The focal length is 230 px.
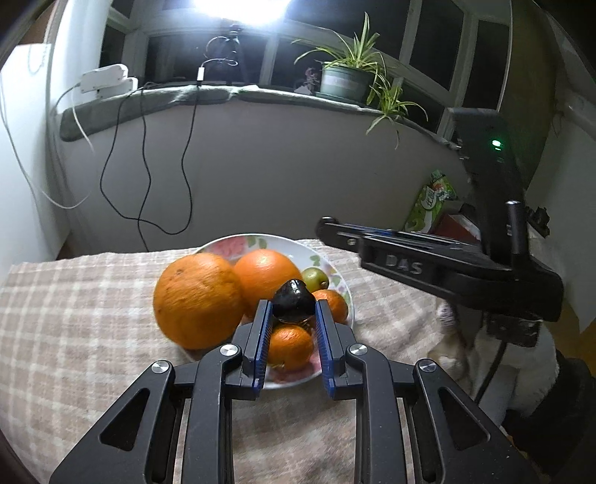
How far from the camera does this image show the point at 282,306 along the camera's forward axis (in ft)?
0.40

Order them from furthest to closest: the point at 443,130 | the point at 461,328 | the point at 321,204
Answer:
the point at 443,130 > the point at 321,204 > the point at 461,328

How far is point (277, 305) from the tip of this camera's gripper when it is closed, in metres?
0.01

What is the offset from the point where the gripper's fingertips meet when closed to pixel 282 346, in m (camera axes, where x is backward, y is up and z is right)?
(-0.020, -0.035, -0.007)

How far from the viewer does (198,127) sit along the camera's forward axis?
40.5 centimetres

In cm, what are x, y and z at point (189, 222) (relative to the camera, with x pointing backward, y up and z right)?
(-55.4, 6.6, -27.1)

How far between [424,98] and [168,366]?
2.00 metres

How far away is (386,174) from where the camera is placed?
0.67 metres

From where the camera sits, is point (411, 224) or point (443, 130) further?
point (443, 130)

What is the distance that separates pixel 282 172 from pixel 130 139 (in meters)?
0.38

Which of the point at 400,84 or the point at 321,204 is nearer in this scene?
the point at 321,204

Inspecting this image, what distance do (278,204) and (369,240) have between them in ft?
1.71

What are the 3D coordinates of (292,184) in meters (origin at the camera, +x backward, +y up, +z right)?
(-0.591, 0.166, -0.002)

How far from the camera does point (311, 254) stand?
10.48 inches

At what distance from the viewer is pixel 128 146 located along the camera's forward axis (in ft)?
1.16

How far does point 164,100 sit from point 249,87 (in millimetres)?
185

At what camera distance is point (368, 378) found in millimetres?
63

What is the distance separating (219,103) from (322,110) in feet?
0.80

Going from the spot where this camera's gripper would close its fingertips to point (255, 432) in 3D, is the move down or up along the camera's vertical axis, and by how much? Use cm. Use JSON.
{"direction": "down", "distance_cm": 11.2}

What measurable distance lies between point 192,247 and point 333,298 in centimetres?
52.2

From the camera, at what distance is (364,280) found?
294 millimetres

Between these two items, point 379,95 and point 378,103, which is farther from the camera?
point 378,103

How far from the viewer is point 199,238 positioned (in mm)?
594

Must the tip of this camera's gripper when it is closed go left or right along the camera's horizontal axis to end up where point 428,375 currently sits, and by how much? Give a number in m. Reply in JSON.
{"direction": "right", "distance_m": 0.047}

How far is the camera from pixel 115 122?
0.31 meters

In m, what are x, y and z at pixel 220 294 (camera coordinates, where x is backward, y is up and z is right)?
(-0.137, -0.029, -0.046)

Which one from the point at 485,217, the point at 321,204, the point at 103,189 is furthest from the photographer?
the point at 321,204
